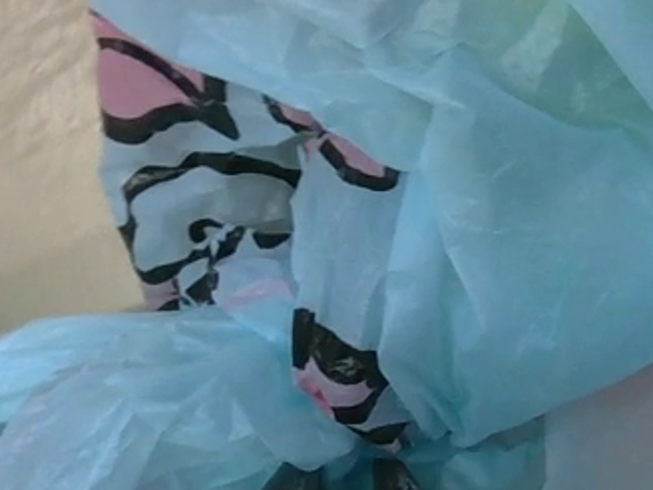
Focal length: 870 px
What distance is the plastic bag located at (574,140) from the camera at?
12.1 centimeters

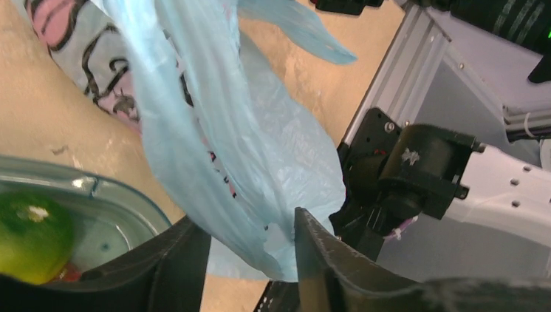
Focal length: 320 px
What distance is the spot at (59,258) from the camera at?
22.3 centimeters

